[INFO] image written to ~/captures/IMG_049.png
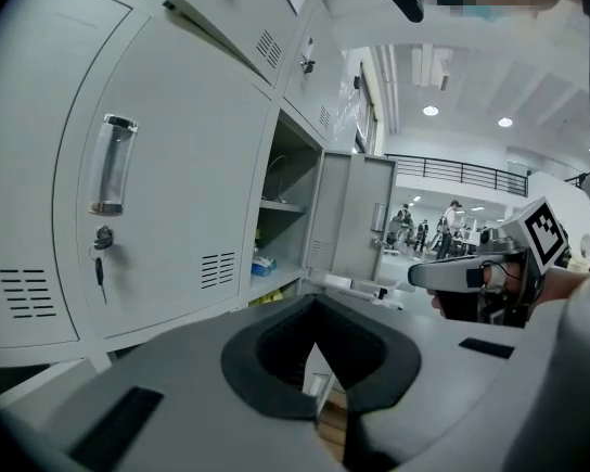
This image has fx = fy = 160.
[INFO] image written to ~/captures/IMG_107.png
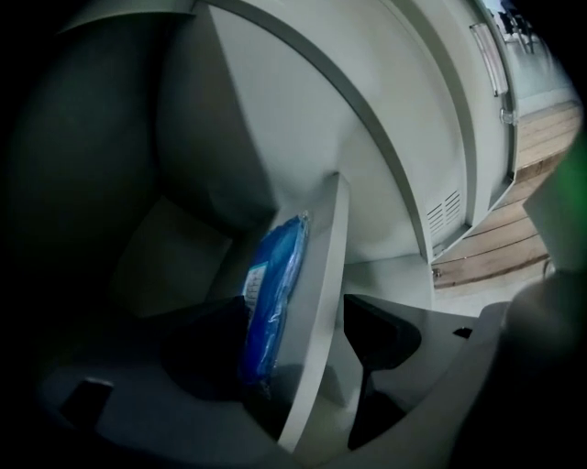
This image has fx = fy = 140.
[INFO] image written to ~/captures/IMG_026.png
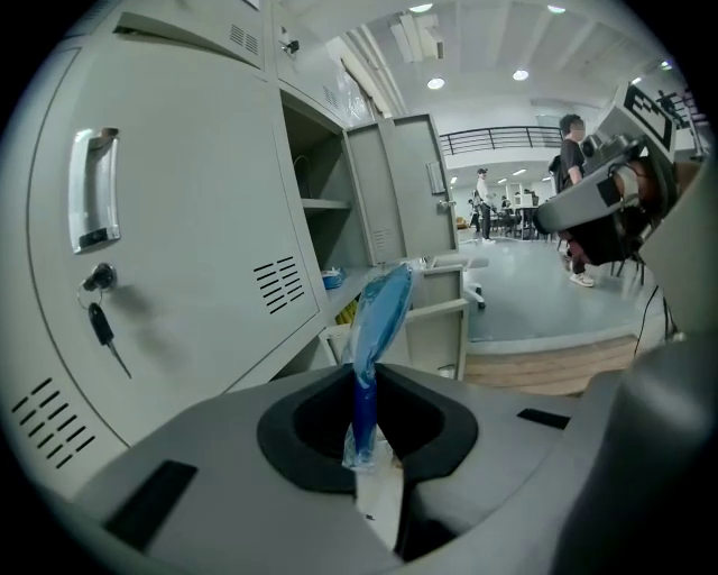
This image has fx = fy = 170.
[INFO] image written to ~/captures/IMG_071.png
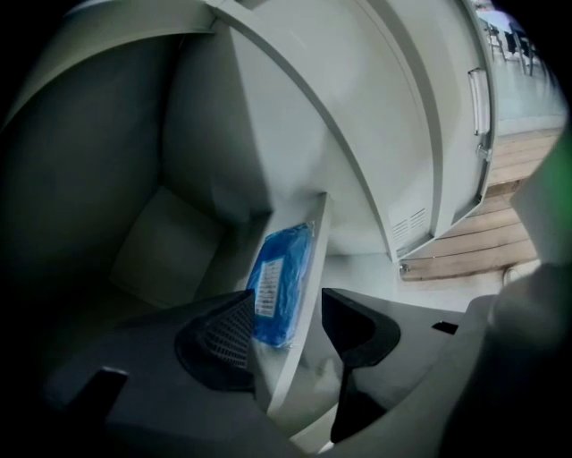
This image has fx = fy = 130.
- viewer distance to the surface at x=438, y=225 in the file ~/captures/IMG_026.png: 44.5 cm
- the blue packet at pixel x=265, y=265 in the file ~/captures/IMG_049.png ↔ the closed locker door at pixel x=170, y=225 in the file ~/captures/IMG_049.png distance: 30.6 cm
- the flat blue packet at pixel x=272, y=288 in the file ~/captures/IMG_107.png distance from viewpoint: 9.6 cm
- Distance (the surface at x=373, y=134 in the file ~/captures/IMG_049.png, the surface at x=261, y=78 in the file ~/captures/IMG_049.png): 675.0 cm
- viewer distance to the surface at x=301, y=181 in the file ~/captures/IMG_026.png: 55.5 cm
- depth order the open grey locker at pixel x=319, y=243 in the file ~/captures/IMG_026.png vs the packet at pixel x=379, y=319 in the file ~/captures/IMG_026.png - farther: the open grey locker
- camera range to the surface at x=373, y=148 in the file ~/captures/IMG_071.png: 10.9 cm
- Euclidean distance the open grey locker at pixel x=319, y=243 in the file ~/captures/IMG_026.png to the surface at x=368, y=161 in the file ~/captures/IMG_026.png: 33.6 cm
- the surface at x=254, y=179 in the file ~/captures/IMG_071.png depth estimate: 19.1 cm
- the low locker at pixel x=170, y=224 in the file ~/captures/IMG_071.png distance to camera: 29.6 cm
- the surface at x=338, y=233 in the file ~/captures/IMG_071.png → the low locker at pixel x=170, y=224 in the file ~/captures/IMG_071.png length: 41.5 cm
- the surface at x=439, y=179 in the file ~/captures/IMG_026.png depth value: 40.0 cm
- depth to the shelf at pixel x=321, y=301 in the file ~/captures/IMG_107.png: 7.2 cm
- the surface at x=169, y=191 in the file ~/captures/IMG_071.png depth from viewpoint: 29.5 cm
